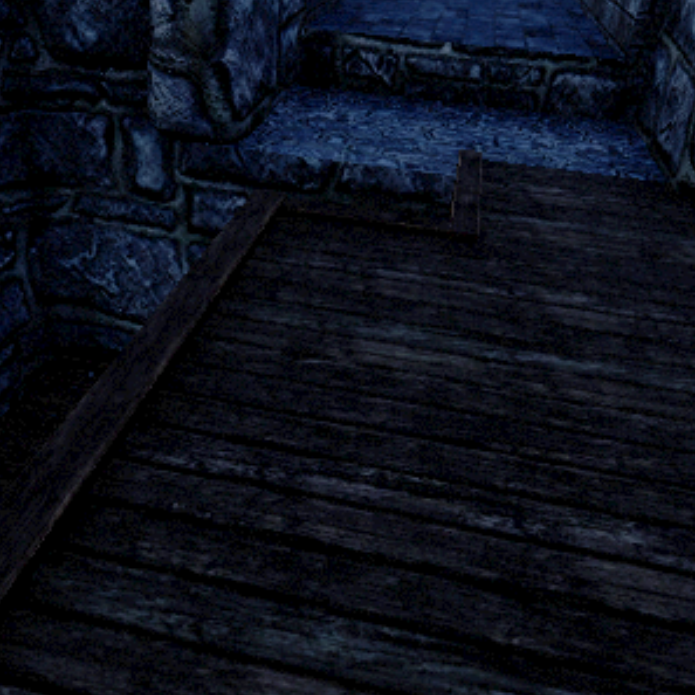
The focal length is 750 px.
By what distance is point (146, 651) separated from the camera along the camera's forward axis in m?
1.64

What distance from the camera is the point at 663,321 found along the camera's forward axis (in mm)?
3318

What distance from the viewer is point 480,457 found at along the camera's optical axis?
2.38 meters

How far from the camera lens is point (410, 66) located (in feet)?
21.0

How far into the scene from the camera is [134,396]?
7.67 ft

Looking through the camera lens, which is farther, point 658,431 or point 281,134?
point 281,134

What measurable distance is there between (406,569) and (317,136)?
13.2 ft

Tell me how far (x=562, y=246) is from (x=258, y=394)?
2.09m

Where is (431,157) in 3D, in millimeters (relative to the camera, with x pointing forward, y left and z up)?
(5166, -547, 1276)

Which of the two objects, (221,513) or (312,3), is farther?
(312,3)

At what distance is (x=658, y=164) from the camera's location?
5387mm

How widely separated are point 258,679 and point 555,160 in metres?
4.54

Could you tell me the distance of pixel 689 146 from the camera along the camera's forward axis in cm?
474

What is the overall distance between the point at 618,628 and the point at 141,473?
1.32m

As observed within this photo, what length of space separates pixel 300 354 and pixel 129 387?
2.22ft

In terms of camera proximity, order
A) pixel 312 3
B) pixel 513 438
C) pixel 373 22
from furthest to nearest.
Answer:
1. pixel 373 22
2. pixel 312 3
3. pixel 513 438

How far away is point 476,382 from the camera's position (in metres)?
2.77

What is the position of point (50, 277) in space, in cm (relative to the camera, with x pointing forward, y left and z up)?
(563, 232, 54)

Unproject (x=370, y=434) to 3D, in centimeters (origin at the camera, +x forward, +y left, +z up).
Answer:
(242, -7, -28)

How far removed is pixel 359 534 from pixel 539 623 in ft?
1.63

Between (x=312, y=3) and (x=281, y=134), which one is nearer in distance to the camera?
(x=281, y=134)

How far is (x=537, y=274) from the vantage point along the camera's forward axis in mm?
3613

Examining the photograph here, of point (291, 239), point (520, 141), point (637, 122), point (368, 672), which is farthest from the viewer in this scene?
point (637, 122)
